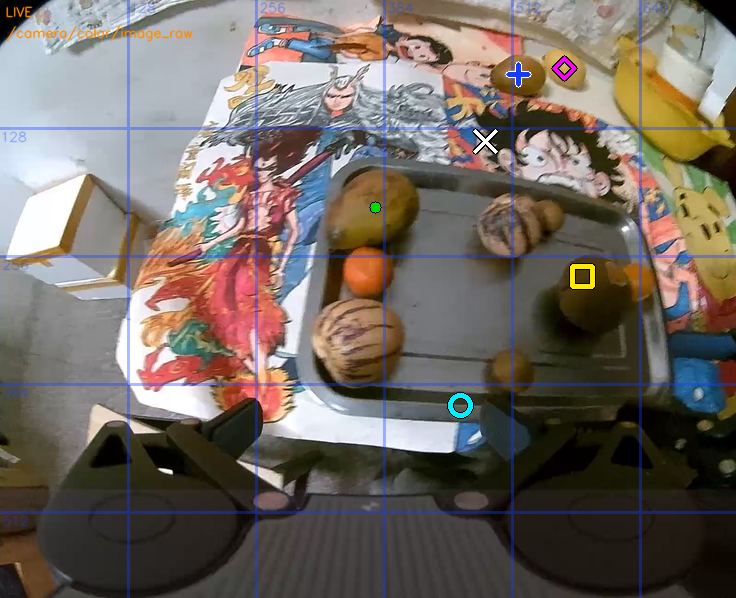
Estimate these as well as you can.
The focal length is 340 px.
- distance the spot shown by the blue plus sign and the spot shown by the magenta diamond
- about 0.112 m
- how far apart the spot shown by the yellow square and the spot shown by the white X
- about 0.174 m
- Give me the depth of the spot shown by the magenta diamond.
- about 0.308 m
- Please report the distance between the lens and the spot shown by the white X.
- about 0.291 m
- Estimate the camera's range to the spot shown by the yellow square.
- about 0.203 m
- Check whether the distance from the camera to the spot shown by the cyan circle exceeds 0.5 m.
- no
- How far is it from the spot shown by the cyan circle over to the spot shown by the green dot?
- about 0.139 m
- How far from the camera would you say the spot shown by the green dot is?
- about 0.211 m
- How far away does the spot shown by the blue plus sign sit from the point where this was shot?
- about 0.286 m
